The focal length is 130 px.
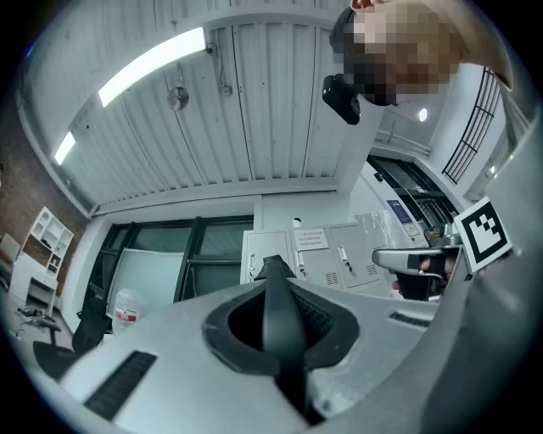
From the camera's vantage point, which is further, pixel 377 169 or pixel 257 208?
pixel 377 169

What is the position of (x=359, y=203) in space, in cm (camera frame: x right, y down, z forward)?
(124.2, -19.4, 163.7)

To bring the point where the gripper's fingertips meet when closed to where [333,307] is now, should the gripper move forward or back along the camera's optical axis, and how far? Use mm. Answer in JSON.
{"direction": "back", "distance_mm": 51}

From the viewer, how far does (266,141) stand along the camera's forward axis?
1.376 m

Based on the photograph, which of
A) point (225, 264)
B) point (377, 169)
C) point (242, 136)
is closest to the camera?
point (242, 136)

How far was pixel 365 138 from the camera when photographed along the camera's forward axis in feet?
3.627

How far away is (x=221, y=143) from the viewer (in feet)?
4.398

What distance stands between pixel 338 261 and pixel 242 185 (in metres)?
1.519

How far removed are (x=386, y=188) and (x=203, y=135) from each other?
295.3 centimetres

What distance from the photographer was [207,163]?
1510mm

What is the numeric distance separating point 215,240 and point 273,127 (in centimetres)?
169.6

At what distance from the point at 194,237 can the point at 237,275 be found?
850 mm

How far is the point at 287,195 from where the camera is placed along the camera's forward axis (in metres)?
1.765

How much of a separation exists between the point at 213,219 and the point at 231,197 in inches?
20.59

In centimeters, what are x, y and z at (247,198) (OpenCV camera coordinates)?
(-35.0, -24.3, 172.4)

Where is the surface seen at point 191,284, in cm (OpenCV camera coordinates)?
(-103.9, 86.9, 136.0)

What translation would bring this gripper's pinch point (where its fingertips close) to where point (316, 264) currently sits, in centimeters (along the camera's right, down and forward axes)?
(25.6, 23.9, 61.2)

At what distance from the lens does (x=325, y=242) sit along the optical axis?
2.669 ft

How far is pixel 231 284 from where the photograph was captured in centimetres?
138.8

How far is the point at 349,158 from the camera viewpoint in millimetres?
1370

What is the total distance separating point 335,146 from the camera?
1438mm

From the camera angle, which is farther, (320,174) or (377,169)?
(377,169)

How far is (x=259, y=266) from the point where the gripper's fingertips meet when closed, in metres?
0.678

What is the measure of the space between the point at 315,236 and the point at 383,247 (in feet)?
1.762

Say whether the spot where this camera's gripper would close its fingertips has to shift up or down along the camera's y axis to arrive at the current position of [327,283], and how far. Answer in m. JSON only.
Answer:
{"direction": "down", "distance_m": 0.331}

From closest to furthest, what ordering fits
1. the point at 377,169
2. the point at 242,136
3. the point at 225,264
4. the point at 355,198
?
the point at 242,136 → the point at 225,264 → the point at 355,198 → the point at 377,169

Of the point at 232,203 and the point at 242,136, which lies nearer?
the point at 242,136
